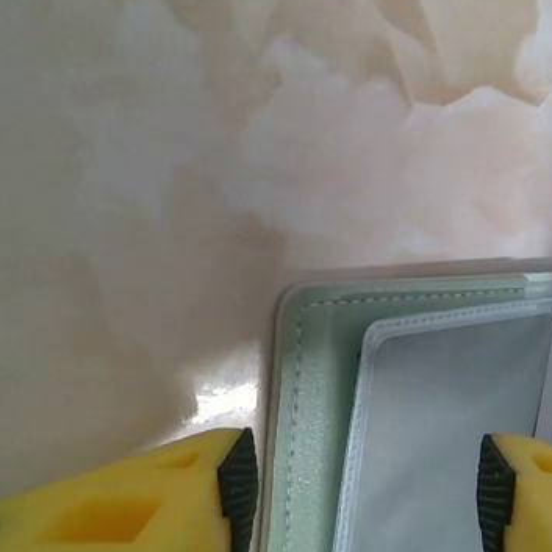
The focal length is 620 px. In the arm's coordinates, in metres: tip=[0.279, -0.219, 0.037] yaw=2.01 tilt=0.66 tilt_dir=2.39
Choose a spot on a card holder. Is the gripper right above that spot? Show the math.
Card holder: at (293, 451)
Going straight down, the gripper lands at: (294, 401)
Gap right in the image ≈ 0.000 m
Gap up in the image ≈ -0.010 m
Image right, in the arm's axes = (cos(yaw), sin(yaw)) = (cos(2.01), sin(2.01)) = (-0.425, 0.905)
Image up, in the arm's axes = (-sin(yaw), cos(yaw)) = (-0.905, -0.425)
Move = gap right × image right + gap up × image up = 0.000 × (-0.425, 0.905) + (-0.010) × (-0.905, -0.425) = (0.009, 0.004) m
Goal = tip + move = (0.279, -0.219) + (0.009, 0.004) = (0.288, -0.215) m
Distance to move = √(0.009² + 0.004²) = 0.010 m
Lined up (within 0.02 m)? 0.010 < 0.02, so yes
